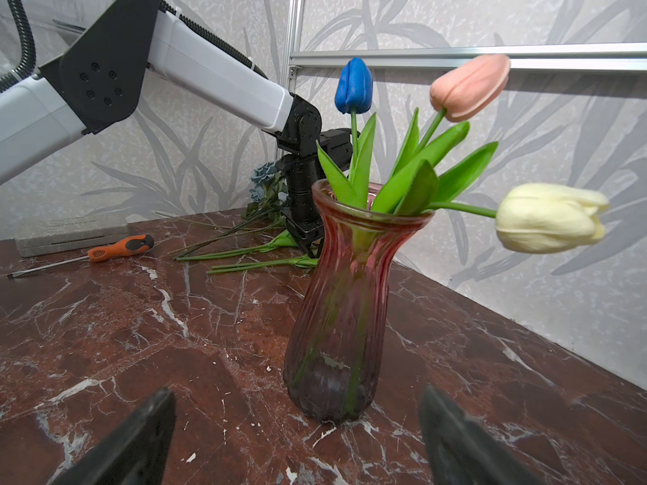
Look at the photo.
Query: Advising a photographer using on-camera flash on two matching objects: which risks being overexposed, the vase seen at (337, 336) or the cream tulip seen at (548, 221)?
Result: the cream tulip
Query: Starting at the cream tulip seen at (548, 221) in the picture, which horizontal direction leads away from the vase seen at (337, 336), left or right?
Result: right
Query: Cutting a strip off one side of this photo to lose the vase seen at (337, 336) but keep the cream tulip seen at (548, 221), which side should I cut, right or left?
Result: left
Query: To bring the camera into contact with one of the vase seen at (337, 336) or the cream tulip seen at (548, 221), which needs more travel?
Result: the vase
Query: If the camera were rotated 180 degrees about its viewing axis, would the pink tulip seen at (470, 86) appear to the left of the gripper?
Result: yes
